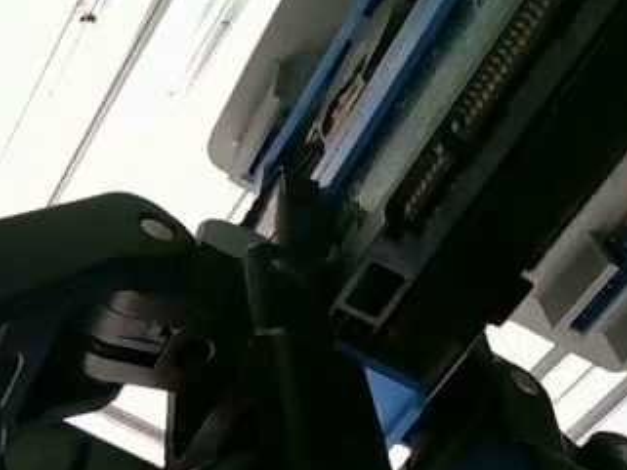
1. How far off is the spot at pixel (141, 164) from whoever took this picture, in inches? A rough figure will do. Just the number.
12
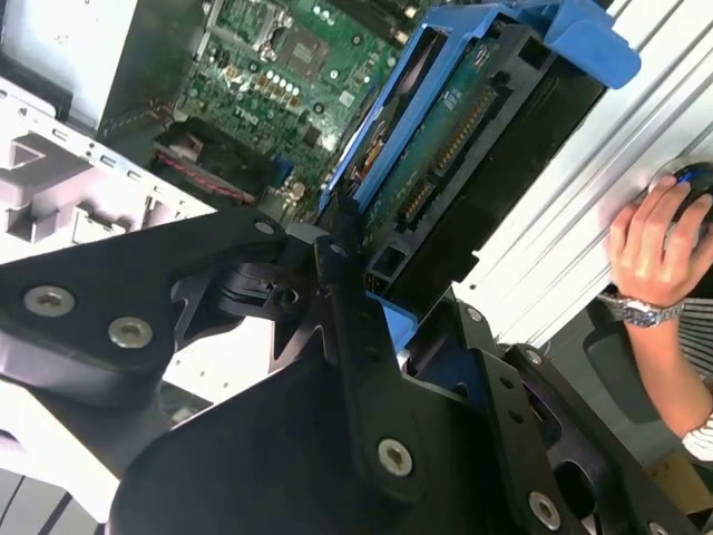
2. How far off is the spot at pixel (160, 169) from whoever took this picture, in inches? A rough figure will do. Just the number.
14
